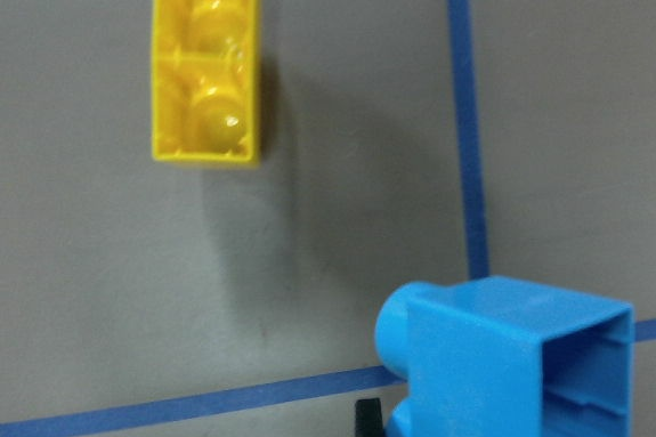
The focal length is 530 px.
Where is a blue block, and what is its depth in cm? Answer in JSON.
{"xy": [516, 367], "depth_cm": 9.6}
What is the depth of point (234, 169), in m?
0.232
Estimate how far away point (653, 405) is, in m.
0.267
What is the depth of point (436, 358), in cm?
11.2
